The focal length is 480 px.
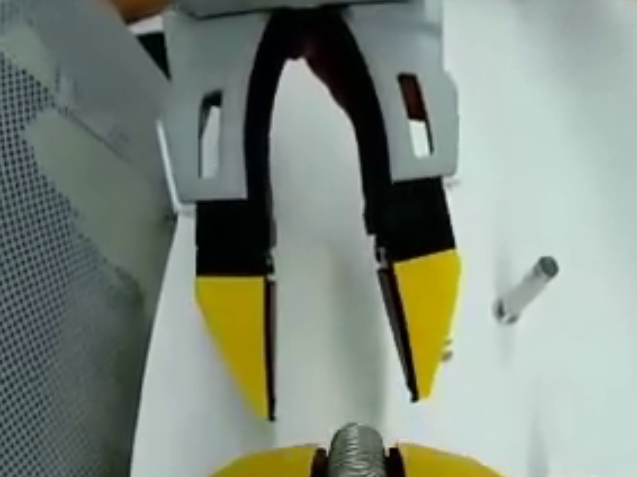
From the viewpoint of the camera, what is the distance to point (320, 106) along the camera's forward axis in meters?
0.33

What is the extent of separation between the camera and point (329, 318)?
251 mm

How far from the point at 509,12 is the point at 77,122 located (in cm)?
38.9

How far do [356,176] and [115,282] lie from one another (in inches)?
6.51

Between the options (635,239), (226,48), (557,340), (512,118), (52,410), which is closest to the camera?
(226,48)

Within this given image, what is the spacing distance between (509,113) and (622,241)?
0.13m

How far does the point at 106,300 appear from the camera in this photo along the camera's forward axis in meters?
0.27

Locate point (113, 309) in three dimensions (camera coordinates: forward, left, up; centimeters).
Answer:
(27.5, 12.7, -4.3)

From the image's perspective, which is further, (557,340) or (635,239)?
(635,239)

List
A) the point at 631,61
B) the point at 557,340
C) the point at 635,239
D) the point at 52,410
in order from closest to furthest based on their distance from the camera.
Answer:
the point at 52,410
the point at 557,340
the point at 635,239
the point at 631,61

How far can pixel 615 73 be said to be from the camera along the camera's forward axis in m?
0.36

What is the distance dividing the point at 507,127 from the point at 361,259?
155 millimetres

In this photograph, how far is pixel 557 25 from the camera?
393mm

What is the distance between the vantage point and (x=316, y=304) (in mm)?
255

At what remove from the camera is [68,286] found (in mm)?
238

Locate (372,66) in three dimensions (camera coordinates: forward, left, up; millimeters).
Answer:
(134, -16, 51)

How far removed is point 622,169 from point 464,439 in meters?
0.23

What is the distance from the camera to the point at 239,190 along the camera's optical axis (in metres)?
0.13

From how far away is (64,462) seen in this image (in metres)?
0.22

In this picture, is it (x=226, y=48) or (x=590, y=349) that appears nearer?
(x=226, y=48)

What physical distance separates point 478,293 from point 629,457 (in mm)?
133

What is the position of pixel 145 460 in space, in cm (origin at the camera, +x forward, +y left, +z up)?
(21.4, 8.9, -11.2)

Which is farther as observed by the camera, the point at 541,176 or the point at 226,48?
the point at 541,176
